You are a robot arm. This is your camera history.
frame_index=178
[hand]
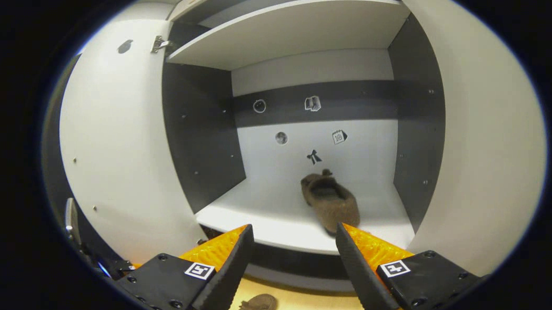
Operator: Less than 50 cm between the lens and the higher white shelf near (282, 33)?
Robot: yes
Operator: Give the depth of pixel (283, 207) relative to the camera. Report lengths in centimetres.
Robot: 37.1 cm
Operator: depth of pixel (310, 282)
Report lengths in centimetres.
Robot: 28.9 cm
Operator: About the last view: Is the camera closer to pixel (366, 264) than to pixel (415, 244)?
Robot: yes
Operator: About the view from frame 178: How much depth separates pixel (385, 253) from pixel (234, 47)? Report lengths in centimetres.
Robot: 23.6 cm
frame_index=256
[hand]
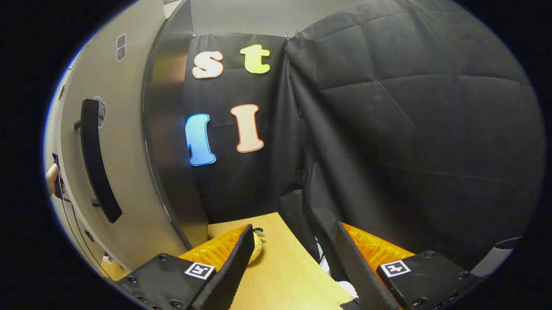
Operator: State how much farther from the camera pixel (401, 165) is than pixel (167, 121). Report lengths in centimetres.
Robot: 7.3 cm
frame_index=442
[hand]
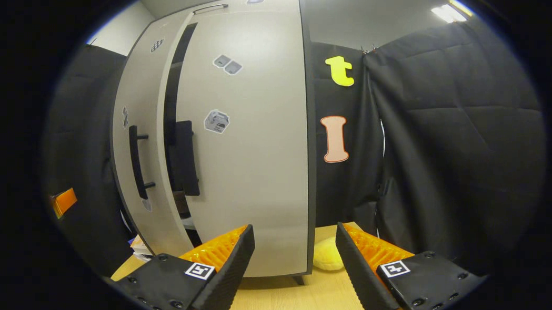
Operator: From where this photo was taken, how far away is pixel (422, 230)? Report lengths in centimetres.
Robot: 50.4 cm
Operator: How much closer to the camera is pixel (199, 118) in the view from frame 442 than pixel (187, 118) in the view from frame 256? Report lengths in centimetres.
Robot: 51.1 cm
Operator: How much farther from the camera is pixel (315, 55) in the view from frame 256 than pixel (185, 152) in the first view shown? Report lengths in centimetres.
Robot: 35.0 cm
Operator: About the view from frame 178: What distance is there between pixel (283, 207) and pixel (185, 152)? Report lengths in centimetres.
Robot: 27.5 cm
